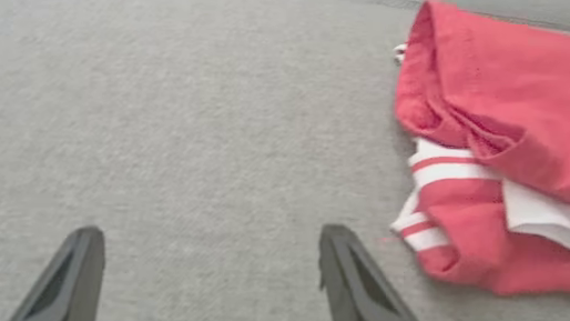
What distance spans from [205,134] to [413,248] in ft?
0.318

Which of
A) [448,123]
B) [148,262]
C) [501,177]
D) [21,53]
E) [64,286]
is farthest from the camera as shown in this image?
[21,53]

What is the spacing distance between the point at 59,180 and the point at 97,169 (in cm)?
1.5

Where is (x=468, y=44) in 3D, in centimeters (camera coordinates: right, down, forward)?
(8.0, -5.1, 25.8)

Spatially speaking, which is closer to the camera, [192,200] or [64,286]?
[64,286]

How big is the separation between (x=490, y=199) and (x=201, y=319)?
0.108 metres

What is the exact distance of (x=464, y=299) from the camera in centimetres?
18.8

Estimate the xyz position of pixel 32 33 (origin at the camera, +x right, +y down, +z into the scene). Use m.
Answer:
(-0.143, -0.072, 0.298)

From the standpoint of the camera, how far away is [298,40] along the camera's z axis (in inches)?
13.23

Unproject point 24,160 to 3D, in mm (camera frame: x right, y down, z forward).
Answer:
(-103, 0, 205)

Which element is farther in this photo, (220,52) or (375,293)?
(220,52)

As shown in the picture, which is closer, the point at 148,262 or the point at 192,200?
the point at 148,262

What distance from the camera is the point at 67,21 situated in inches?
12.49

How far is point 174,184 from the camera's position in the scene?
207mm

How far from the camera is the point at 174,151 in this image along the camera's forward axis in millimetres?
224

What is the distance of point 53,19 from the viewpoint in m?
0.318

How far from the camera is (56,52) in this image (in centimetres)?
28.1

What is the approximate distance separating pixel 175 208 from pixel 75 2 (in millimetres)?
213

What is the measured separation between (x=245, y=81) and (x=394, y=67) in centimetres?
8.9

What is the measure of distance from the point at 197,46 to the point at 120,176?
125 mm

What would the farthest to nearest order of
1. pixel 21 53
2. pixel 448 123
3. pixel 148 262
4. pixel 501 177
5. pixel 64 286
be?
pixel 21 53 > pixel 448 123 > pixel 501 177 > pixel 148 262 > pixel 64 286

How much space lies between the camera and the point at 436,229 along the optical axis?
199 millimetres

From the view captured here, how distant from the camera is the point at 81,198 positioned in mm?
194
